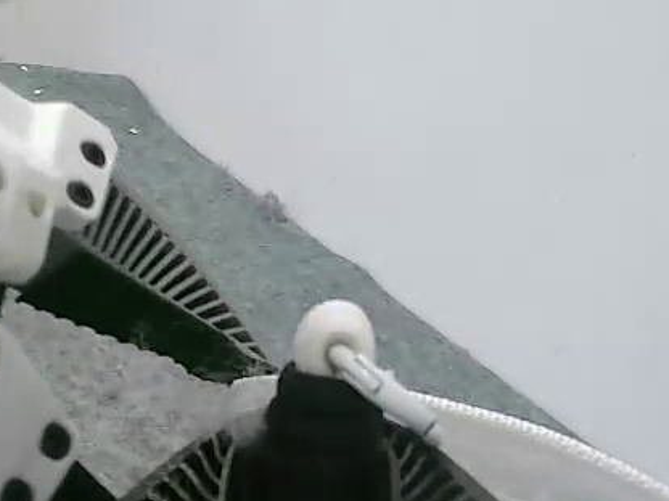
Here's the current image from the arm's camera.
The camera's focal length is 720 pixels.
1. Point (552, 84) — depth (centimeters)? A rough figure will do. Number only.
45
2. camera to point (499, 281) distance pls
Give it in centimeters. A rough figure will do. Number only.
49
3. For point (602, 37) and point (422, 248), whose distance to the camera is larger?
point (422, 248)
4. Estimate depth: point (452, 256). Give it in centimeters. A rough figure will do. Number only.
51
